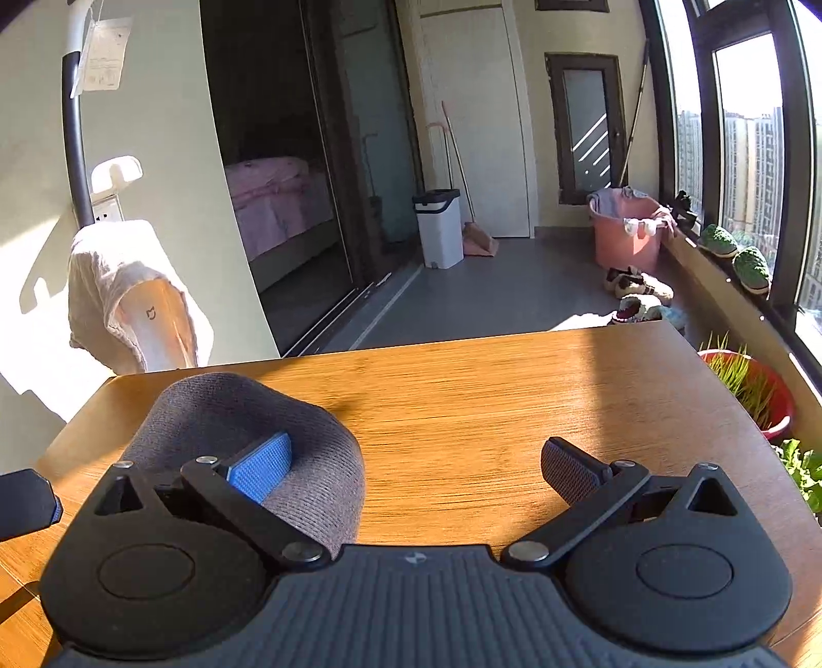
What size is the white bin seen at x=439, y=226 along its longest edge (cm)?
Approx. 42.3 cm

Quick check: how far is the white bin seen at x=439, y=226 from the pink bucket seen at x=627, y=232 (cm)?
Approx. 91.4 cm

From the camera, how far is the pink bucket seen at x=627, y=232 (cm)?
Approx. 146.2 cm

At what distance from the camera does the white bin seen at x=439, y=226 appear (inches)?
Approx. 73.2 in

